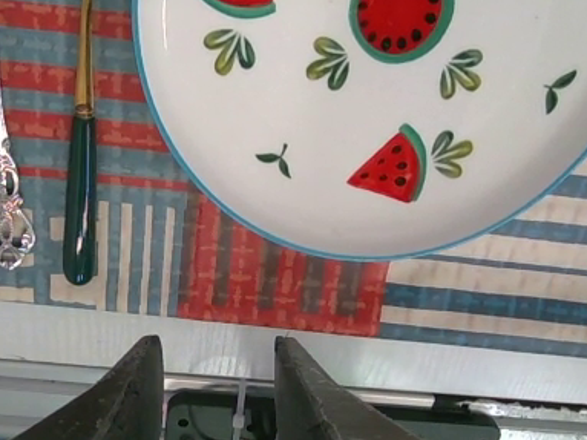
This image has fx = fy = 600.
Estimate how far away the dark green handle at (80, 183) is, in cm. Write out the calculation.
Real size ≈ 8.1 cm
Opposite edges: (80, 117), (80, 284)
Size in the image = 284 − 117 = 167 px
Depth = focal length × real size ÷ size in the image = 600 × 8.1 ÷ 167 = 29.1 cm
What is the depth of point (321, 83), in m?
0.25
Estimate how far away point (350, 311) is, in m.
0.31
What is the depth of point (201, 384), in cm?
34.8
